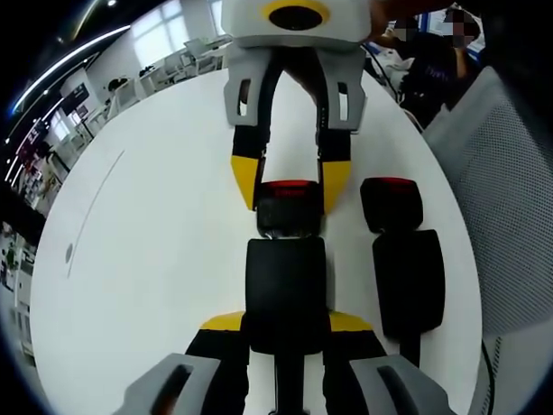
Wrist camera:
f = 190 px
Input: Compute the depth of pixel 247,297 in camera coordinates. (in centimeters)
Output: Pixel 247,297 sits about 10.5 cm away.
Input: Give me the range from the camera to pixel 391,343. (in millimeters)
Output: Close to 100 mm.
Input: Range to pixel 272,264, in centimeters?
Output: Close to 11.9 cm.
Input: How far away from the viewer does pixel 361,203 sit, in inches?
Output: About 6.7 in from the camera.
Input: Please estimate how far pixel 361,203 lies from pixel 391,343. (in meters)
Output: approx 0.129 m
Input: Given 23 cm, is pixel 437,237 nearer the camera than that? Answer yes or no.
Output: Yes.
